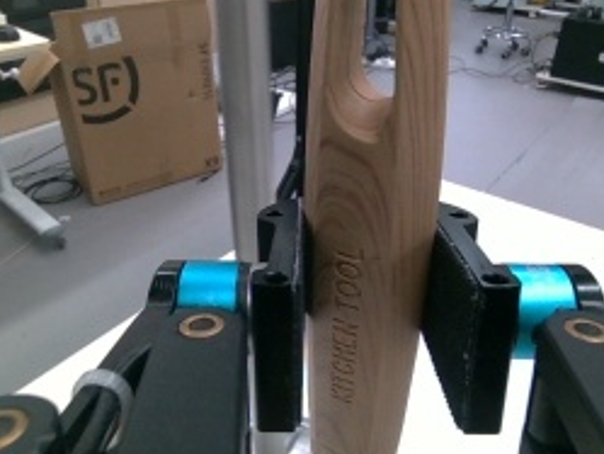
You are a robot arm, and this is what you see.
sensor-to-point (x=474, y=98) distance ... 9.4 feet
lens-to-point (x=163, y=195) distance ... 6.4 feet
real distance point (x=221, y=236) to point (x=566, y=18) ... 7.6 feet
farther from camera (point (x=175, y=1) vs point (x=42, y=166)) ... Point (x=42, y=166)
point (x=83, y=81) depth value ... 5.5 feet
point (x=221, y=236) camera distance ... 5.7 feet
